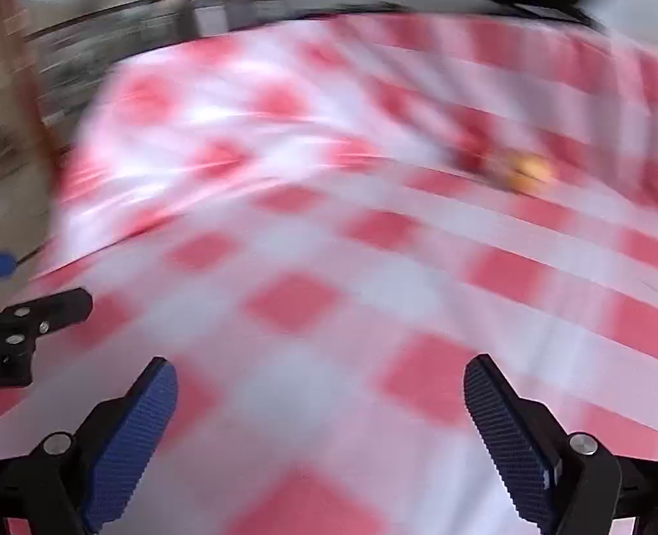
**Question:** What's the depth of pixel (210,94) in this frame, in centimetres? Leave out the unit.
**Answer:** 41.7

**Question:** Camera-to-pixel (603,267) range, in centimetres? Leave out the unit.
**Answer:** 29.4

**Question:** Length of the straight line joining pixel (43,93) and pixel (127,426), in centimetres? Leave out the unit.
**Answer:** 168.1

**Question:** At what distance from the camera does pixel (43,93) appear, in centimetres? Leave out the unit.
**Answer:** 116.1

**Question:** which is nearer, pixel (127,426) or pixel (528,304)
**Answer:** pixel (127,426)

